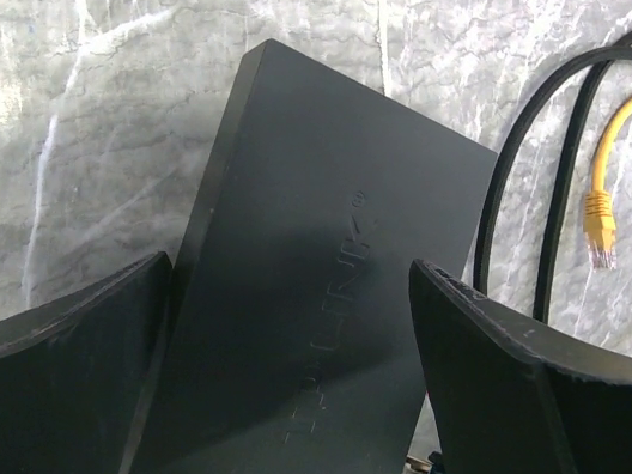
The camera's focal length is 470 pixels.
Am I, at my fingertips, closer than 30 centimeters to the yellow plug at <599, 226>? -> yes
